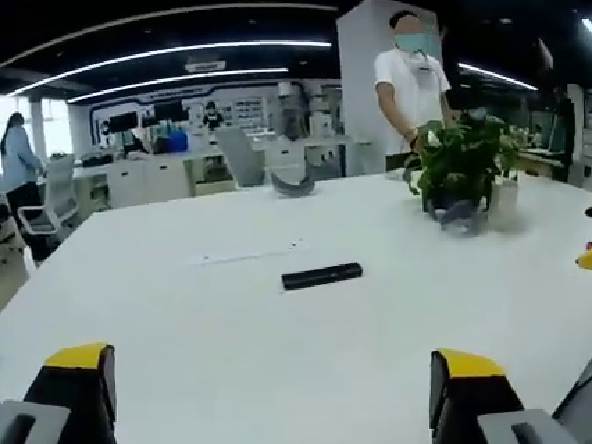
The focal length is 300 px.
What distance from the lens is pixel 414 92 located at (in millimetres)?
1509

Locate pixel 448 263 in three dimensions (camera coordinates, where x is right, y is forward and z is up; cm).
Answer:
(30.9, 53.6, -8.7)

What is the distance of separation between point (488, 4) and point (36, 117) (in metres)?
7.042

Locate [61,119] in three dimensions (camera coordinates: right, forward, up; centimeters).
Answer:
(-442.8, 400.6, 190.0)

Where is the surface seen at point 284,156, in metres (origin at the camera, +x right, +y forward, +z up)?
(-0.107, 2.696, 0.607)

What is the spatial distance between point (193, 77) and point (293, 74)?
72.90 inches

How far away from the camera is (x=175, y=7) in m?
2.455

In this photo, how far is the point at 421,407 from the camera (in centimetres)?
25.6

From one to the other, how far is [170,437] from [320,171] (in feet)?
9.614

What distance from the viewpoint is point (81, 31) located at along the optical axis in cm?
230.3

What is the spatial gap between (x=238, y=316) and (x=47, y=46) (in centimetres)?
445.2

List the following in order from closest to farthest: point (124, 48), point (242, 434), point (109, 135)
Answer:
point (242, 434), point (124, 48), point (109, 135)

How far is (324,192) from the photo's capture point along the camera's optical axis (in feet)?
3.595

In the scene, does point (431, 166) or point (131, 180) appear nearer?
point (431, 166)

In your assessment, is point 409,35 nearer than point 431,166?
No

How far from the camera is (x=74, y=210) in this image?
198.8cm

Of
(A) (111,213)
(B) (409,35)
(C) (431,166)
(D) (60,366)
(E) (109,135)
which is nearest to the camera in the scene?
(D) (60,366)

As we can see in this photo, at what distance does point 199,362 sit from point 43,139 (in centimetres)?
571.7

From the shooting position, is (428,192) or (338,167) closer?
(428,192)

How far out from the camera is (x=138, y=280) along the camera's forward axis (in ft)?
1.772

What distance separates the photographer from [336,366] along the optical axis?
13.17 inches

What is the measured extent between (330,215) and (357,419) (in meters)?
0.646

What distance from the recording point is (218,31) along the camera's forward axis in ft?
11.054
